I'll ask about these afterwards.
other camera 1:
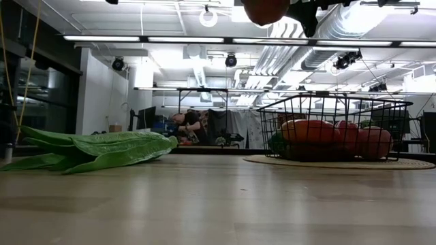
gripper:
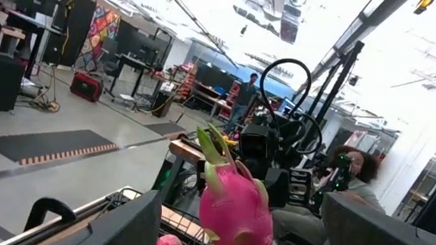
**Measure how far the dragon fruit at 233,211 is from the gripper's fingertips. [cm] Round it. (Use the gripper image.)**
17 centimetres

